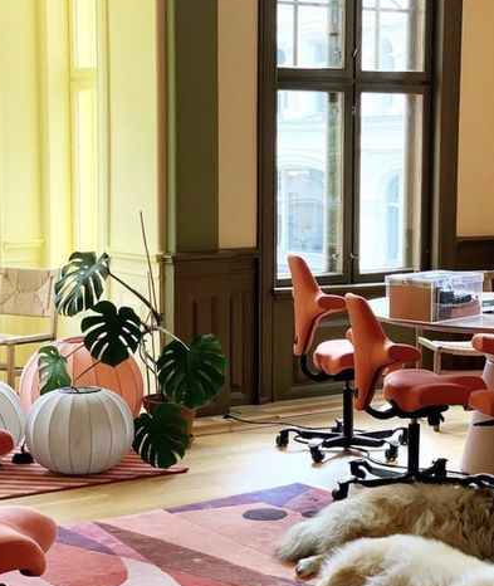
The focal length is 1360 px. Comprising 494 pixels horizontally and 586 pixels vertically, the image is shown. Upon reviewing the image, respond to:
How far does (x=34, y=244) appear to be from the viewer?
820cm

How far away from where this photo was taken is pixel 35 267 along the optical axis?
8.26 meters

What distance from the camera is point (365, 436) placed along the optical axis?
6528mm

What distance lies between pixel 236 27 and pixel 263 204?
37.6 inches

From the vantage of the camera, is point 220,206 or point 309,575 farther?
point 220,206

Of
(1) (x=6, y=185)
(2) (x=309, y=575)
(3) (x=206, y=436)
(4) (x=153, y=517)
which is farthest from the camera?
(1) (x=6, y=185)

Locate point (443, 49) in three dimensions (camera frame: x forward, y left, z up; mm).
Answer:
(7947, -1146, 1421)

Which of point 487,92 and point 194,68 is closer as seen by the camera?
point 194,68

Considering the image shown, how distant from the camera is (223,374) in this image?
6.22 meters

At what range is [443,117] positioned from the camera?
8016mm

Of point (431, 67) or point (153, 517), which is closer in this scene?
point (153, 517)

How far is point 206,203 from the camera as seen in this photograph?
7.05 m

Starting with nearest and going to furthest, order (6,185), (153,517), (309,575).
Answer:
(309,575)
(153,517)
(6,185)

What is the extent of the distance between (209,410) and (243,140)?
4.78 feet

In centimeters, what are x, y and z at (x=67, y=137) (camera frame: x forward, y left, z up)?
(817, 108, 93)

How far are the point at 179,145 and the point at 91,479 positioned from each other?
1.88 meters

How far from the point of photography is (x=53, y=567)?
15.2 feet

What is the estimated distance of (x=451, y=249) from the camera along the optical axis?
814 centimetres

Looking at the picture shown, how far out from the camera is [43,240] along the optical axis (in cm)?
823

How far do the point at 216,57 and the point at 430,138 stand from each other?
1.65m

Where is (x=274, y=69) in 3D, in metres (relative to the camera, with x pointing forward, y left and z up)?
(7.35, -0.15, 1.21)

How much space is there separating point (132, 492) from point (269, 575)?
4.37 ft

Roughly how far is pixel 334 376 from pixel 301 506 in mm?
875
